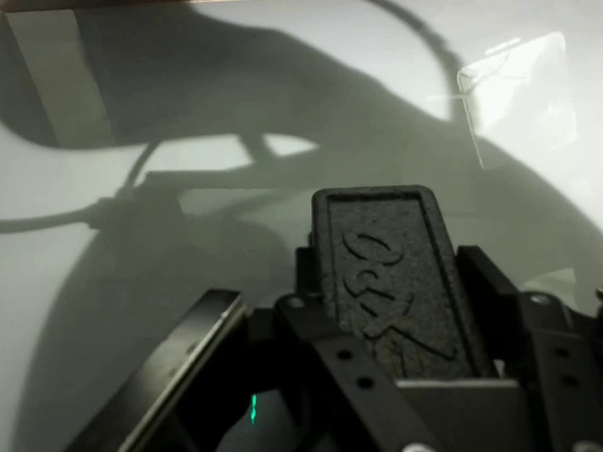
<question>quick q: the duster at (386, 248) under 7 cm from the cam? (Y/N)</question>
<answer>N.</answer>
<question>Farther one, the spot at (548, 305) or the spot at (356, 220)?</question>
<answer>The spot at (356, 220).</answer>
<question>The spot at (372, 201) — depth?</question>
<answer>18.4 cm.</answer>
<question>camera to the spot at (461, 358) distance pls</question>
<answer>13.2 cm.</answer>
